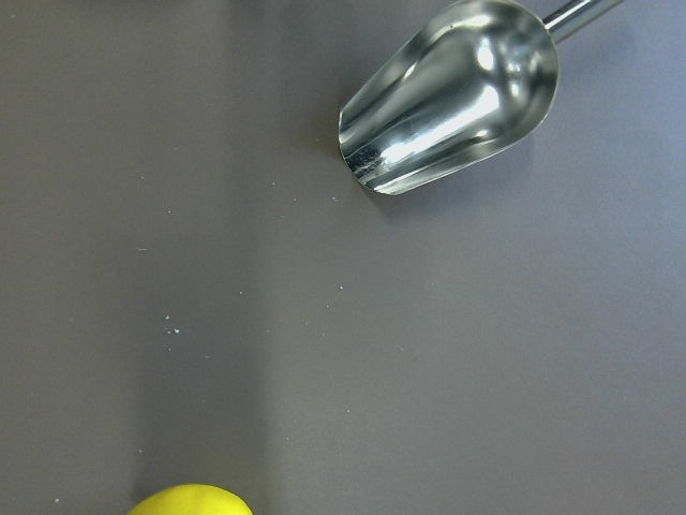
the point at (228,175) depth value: 349 mm
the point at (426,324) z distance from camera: 353 mm
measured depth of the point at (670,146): 362 mm
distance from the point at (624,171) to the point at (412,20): 189 mm
